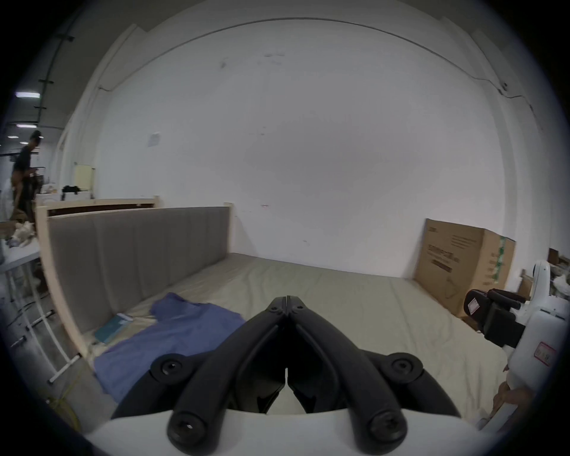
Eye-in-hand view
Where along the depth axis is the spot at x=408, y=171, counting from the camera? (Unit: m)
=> Close to 0.989 meters.
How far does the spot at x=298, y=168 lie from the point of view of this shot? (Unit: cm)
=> 112.0 centimeters from the camera.
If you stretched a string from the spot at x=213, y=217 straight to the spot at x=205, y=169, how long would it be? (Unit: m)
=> roughly 0.540 meters
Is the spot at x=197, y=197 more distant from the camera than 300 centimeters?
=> no
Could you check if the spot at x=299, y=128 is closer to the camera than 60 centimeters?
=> no
